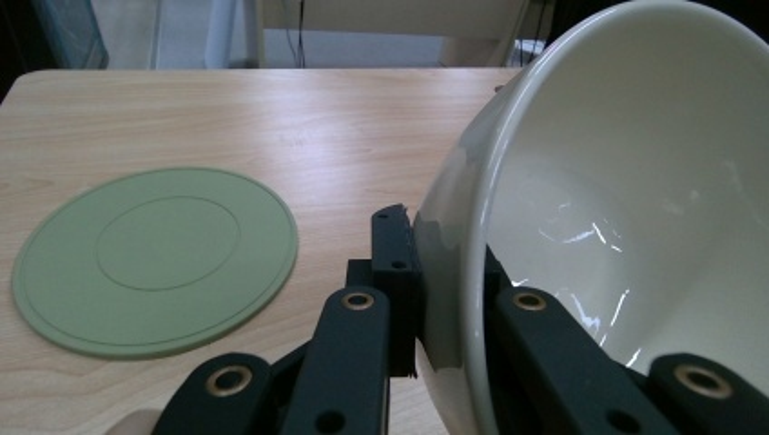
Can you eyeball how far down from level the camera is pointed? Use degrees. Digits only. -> 42
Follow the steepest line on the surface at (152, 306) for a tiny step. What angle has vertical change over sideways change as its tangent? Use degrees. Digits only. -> 1
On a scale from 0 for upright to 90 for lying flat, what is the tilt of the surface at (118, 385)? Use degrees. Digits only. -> 90
